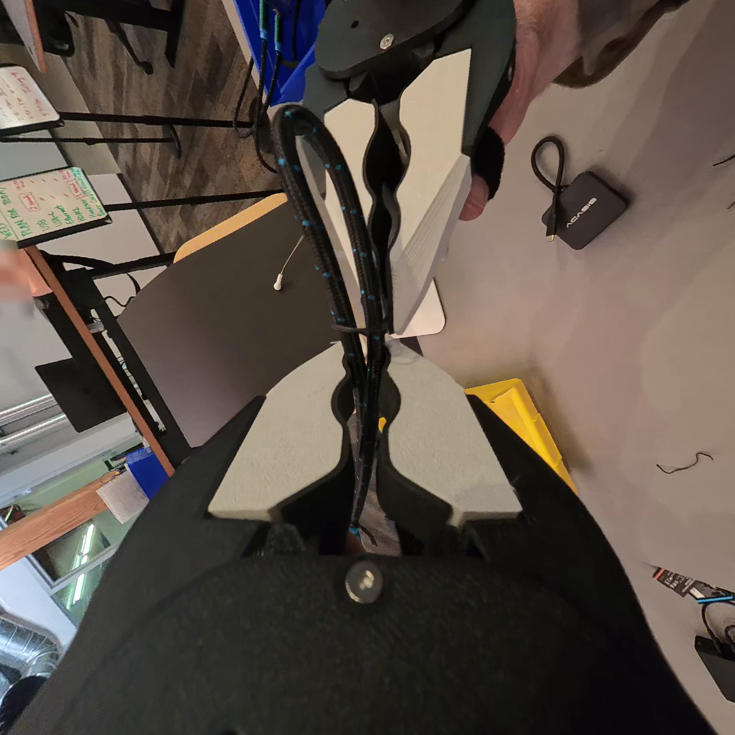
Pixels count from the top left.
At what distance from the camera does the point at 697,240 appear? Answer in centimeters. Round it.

Looks like 30 centimeters.

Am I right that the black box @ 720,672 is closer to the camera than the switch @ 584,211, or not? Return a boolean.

false

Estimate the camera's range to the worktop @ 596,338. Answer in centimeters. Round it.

Its depth is about 40 centimeters.

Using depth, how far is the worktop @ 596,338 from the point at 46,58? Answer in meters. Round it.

approx 6.50 meters

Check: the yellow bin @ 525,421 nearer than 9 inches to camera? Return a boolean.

false

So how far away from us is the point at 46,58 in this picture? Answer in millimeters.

I'd say 3730 millimeters.

